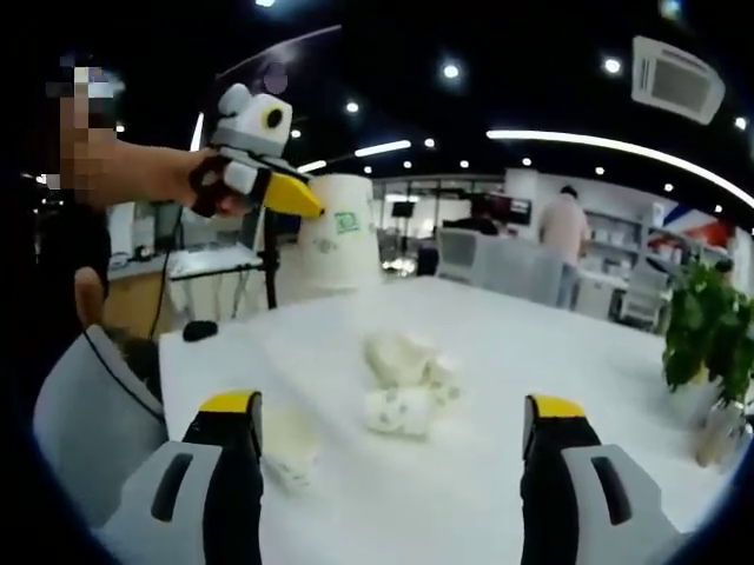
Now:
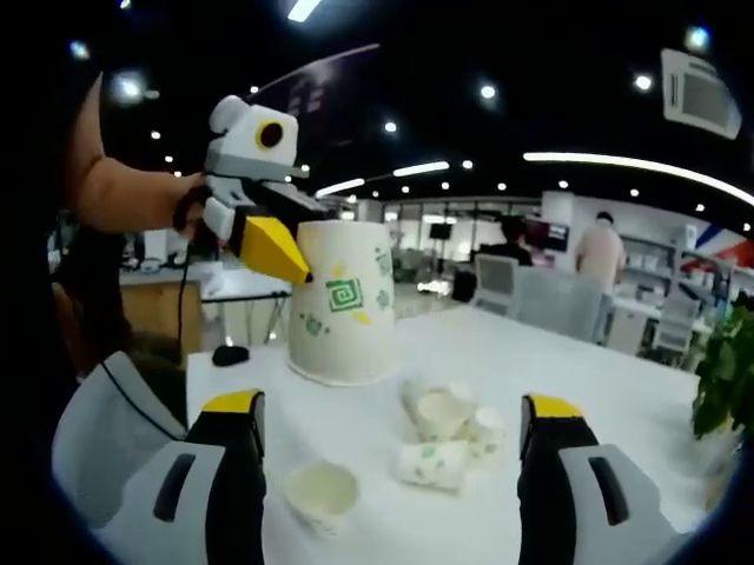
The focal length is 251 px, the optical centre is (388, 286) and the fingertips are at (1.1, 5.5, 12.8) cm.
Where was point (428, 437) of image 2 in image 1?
[390, 384]
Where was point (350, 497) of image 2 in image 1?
[317, 444]
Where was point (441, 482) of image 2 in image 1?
[406, 427]
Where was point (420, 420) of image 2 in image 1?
[382, 369]
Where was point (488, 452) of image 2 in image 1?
[452, 398]
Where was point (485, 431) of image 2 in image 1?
[447, 375]
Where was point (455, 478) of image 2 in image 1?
[420, 424]
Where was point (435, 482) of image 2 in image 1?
[400, 427]
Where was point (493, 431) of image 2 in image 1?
[454, 374]
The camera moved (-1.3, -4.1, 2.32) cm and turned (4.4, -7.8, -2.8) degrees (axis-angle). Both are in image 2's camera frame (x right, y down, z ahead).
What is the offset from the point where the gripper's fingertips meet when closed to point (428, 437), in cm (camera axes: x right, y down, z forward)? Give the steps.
Match in image 1: (390, 384)
Lens distortion: too large to triangulate
Depth ≈ 29.2 cm
Right of the camera ≈ 5.4 cm
Down from the camera ≈ 20.4 cm
From the fingertips = (right, down, depth) − fingertips = (5.4, 20.4, 29.2) − (1.1, 5.5, 12.8) = (4.3, 14.9, 16.4) cm
Between the fingers? no
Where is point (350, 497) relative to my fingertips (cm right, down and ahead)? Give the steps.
Match in image 1: (317, 444)
Lens distortion: too large to triangulate
Depth ≈ 16.3 cm
Right of the camera ≈ -3.4 cm
Down from the camera ≈ 18.9 cm
From the fingertips = (right, down, depth) − fingertips = (-3.4, 18.9, 16.3) − (1.1, 5.5, 12.8) = (-4.5, 13.4, 3.5) cm
Between the fingers? no
